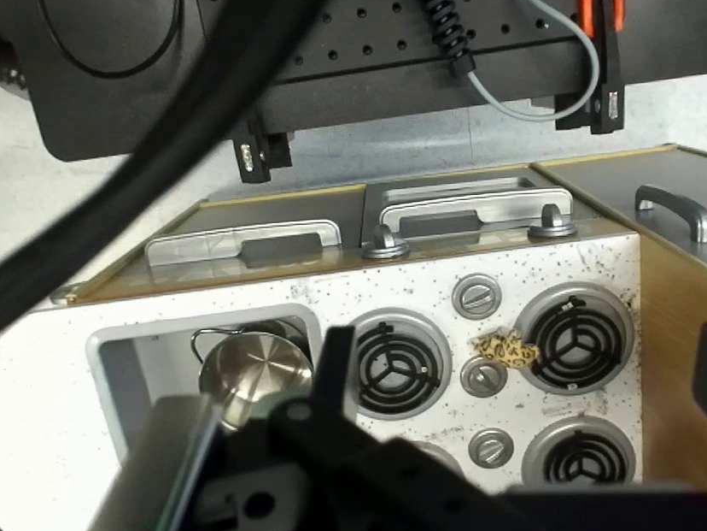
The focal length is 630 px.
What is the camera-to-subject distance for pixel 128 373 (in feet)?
2.525

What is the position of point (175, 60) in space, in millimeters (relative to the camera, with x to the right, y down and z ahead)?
(-135, -157, 503)

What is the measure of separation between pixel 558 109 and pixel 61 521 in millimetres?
731

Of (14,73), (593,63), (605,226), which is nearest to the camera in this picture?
(593,63)

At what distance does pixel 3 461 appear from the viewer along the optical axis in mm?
761

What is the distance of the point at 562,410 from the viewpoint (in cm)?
69.0

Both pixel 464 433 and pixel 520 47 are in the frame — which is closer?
pixel 520 47

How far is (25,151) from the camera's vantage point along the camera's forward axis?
1212 mm

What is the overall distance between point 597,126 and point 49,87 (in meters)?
0.430

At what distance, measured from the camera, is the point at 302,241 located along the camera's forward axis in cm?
78.9

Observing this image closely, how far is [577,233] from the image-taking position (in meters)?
0.664

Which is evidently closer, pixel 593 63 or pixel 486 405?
pixel 593 63

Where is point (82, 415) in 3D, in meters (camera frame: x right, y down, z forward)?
(-0.302, 0.170, 0.741)

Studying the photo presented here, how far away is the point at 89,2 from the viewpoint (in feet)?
1.622

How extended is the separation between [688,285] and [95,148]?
0.523 m

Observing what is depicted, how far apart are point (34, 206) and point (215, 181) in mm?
334

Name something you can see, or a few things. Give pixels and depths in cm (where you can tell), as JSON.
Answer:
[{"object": "knob", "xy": [482, 380], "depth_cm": 69.0}, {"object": "wire scourer", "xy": [505, 349]}, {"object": "burner", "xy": [576, 339], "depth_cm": 65.7}]

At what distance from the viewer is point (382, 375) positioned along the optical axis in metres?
0.691
